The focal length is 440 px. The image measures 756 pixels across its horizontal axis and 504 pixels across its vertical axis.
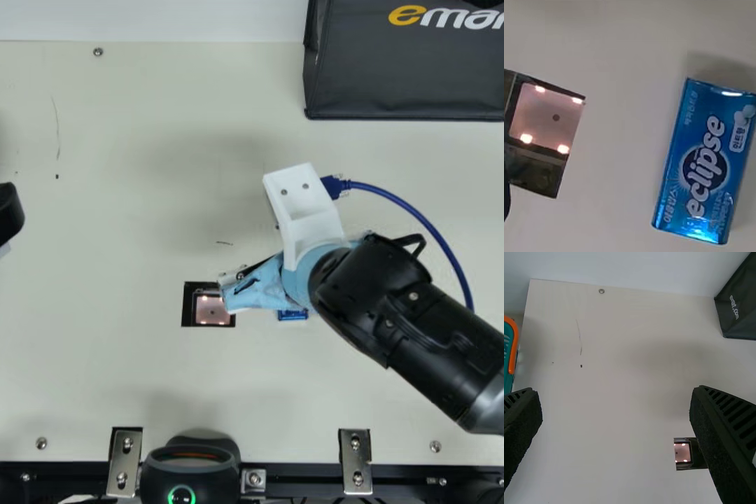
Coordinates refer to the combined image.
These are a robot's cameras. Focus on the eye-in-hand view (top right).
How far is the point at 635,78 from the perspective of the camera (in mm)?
232

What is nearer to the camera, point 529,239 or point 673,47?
point 673,47

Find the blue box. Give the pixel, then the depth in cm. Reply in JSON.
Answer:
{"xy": [708, 162], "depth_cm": 20.5}

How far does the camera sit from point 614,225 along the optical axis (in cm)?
23.9

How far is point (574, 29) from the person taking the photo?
23.7cm

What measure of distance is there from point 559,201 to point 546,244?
0.026 metres

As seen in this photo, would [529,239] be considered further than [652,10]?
Yes

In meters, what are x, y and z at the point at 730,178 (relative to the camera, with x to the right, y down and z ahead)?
(0.048, 0.025, 0.204)

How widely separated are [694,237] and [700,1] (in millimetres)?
119

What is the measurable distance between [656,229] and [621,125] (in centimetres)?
5.9

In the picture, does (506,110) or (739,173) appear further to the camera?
(506,110)

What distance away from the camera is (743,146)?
0.202 metres

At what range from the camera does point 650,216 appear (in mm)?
235

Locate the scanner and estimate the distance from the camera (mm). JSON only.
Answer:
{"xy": [545, 122], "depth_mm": 242}

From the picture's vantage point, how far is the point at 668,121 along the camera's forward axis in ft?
0.755

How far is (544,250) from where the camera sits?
24.7cm

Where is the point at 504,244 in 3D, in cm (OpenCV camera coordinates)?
(-6.8, 6.6, 25.1)

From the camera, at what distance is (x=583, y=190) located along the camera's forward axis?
24.1 cm

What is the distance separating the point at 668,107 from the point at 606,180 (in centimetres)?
5.2
